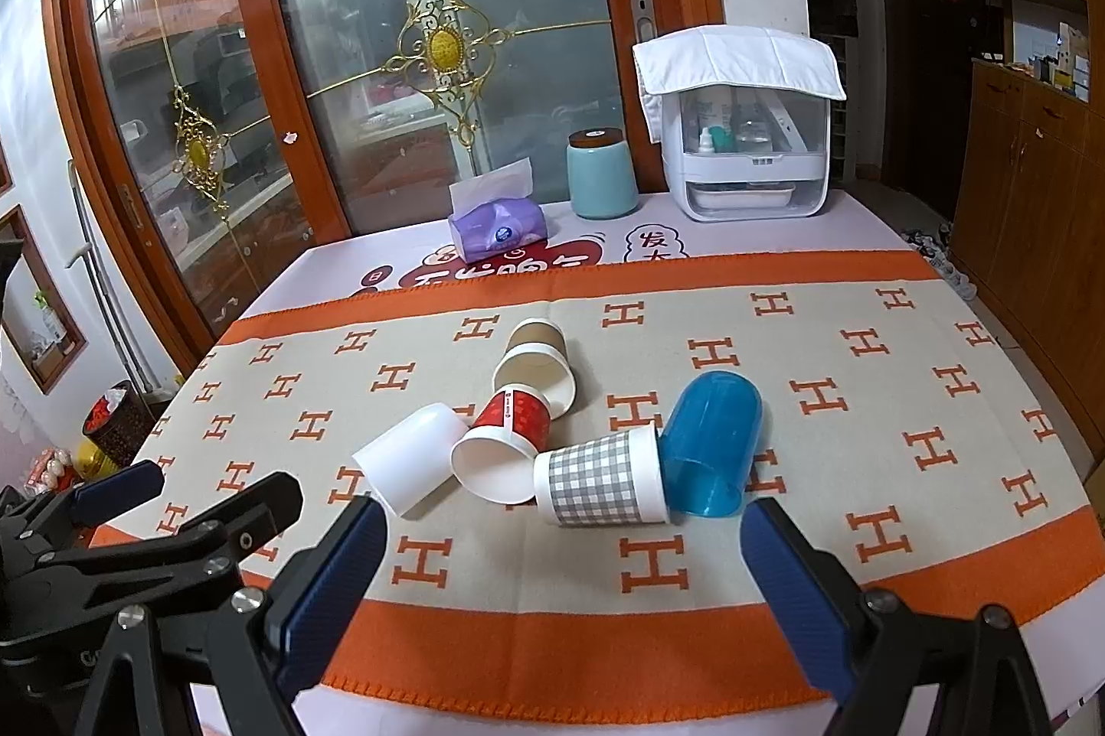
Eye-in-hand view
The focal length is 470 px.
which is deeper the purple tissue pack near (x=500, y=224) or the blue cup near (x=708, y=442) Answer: I think the purple tissue pack.
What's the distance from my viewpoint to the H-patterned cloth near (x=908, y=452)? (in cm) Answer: Around 31.5 cm.
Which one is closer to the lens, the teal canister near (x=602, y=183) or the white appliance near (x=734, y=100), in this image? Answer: It's the white appliance.
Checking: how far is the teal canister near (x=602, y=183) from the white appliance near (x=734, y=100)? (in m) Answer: I'd say 0.244 m.
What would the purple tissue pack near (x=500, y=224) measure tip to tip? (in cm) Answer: Best guess, 14.0 cm.
